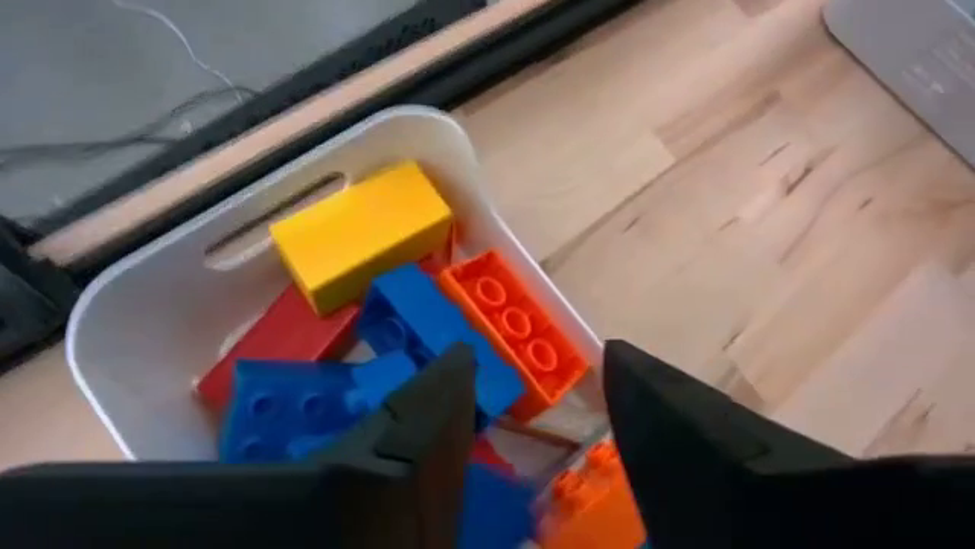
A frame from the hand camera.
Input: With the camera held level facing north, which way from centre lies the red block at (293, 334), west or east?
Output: west
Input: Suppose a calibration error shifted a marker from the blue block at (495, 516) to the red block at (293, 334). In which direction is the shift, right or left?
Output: left
